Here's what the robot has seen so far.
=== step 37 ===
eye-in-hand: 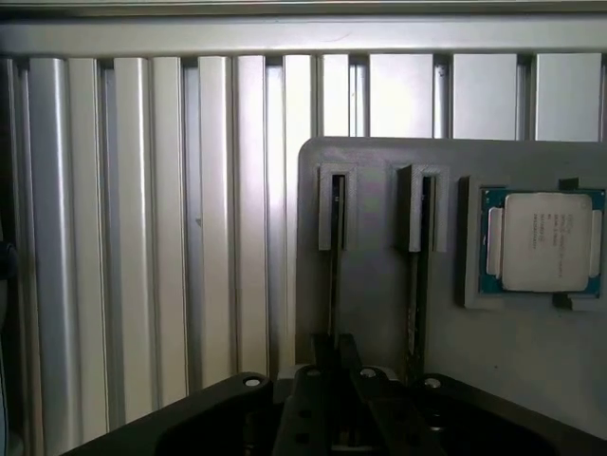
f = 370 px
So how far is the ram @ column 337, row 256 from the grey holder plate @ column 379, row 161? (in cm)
4.7
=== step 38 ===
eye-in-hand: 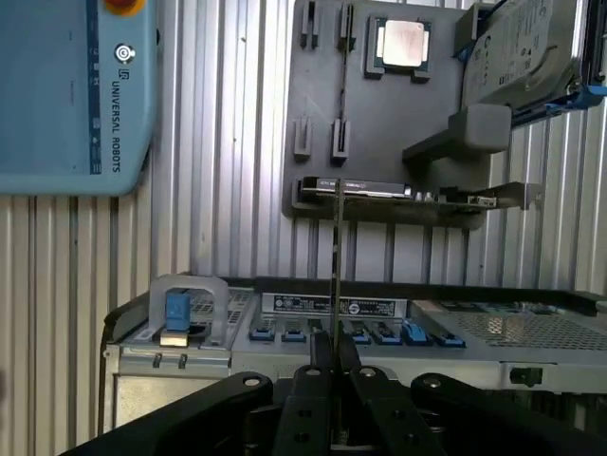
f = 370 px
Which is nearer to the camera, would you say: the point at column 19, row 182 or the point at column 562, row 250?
point at column 19, row 182
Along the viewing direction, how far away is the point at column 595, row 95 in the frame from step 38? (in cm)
21.4
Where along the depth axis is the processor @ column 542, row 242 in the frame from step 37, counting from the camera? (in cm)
15.4
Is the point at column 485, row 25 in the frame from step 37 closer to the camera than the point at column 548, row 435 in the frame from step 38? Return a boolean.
false
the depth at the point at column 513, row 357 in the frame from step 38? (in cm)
22.6
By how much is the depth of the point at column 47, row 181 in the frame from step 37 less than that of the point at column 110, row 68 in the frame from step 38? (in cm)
14.1
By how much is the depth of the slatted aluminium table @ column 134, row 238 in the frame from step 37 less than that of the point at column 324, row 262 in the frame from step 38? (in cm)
20.0
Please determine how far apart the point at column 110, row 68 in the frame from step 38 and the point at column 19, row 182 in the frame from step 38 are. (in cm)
12.9
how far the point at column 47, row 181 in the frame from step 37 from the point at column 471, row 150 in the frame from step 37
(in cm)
20.1
